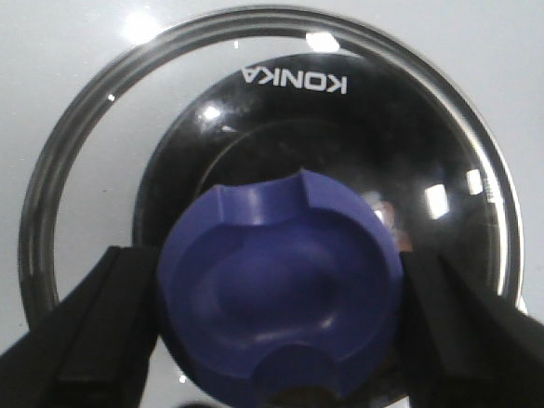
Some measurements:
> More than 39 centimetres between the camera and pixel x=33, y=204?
No
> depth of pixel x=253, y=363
About 9.5 centimetres
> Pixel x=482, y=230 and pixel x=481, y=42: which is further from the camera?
Pixel x=481, y=42
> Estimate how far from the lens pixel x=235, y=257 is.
About 9.5 centimetres
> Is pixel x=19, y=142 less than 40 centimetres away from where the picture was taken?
Yes
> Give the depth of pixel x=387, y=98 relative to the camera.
About 20.9 centimetres
